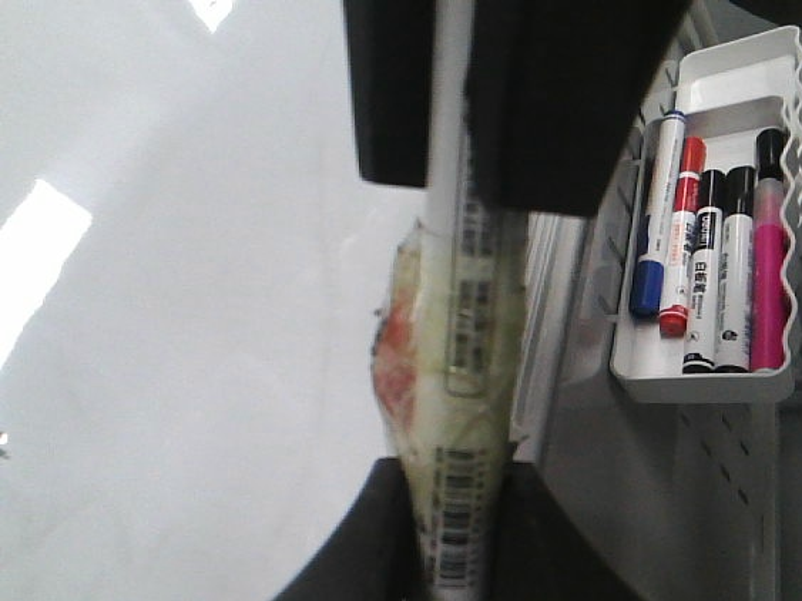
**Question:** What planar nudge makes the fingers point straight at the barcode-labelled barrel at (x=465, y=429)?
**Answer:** Right: 1mm, up: 26mm

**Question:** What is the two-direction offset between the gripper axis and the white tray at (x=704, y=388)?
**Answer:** Right: 125mm, down: 84mm

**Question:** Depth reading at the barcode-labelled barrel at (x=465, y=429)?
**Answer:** 91mm

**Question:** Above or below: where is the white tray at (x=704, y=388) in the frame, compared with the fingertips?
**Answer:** Above

